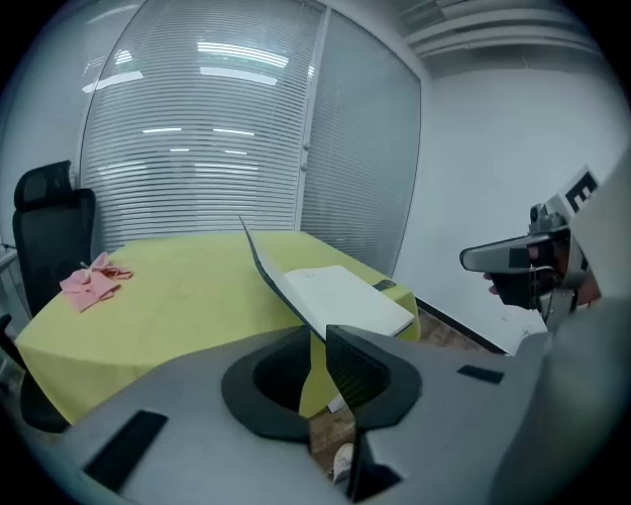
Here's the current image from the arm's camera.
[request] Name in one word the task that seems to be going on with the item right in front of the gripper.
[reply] Closing
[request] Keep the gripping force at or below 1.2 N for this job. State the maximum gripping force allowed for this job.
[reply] The maximum gripping force allowed is 1.2 N.
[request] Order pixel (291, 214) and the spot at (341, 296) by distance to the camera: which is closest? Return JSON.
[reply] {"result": "spot at (341, 296)"}
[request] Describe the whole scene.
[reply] A gripper is close to an open, folder-like item with a white inside, resting on a table with a yellow cover. A crumpled pink cloth lies further left on the table, and a black office chair stands beside it. Behind are glass panels with blinds and a white wall, and another handheld device is visible at the right.
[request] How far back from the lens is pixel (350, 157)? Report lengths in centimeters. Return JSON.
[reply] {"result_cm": 78.4}
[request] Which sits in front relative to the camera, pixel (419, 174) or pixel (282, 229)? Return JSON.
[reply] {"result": "pixel (282, 229)"}
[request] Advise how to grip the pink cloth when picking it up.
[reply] Pinch a raised fold gently.
